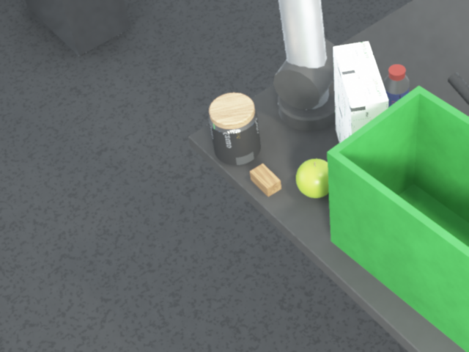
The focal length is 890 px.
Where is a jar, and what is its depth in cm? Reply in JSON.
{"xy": [234, 129], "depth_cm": 155.5}
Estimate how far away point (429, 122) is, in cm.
141.0
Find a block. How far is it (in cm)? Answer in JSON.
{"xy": [265, 180], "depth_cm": 156.5}
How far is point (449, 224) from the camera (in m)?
1.482
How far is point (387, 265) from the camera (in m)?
1.373
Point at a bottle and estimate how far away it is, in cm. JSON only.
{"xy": [396, 83], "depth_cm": 161.1}
